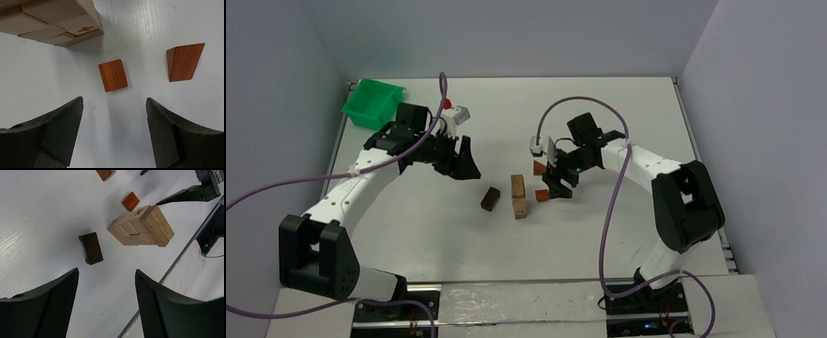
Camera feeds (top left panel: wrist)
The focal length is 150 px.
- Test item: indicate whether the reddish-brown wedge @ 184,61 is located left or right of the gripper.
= right
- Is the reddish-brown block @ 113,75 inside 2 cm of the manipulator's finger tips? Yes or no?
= no
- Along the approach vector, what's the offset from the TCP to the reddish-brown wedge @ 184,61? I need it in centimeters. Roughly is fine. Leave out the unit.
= 4
